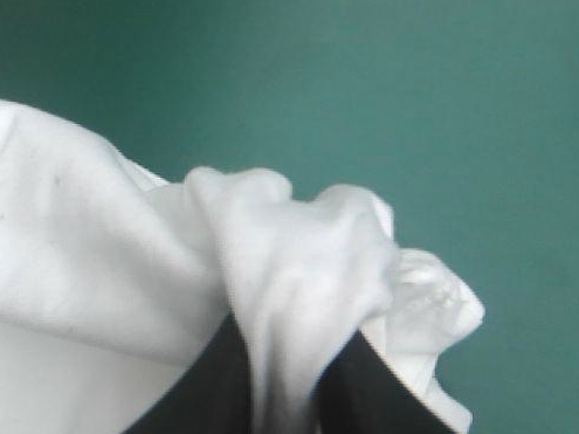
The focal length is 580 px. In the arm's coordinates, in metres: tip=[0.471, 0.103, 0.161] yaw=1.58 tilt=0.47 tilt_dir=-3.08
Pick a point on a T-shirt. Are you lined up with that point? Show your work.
T-shirt: at (295, 279)
Going straight down, the gripper lands at: (288, 355)
Offset right in the picture ~ 0.001 m
Offset up in the picture ~ 0.016 m
Picture right, in the arm's axes = (cos(yaw), sin(yaw)) = (cos(1.58), sin(1.58)) = (-0.009, 1.000)
Picture up, in the arm's axes = (-sin(yaw), cos(yaw)) = (-1.000, -0.009)
Move = offset right * picture right + offset up * picture up = 0.001 * (-0.009, 1.000) + 0.016 * (-1.000, -0.009) = (-0.016, 0.001) m
Goal = tip + move = (0.471, 0.103) + (-0.016, 0.001) = (0.455, 0.104) m
Length of the move = sqrt((-0.016)**2 + 0.001**2) = 0.016 m
Lined up (within 0.02 m)? 0.016 < 0.02, so yes
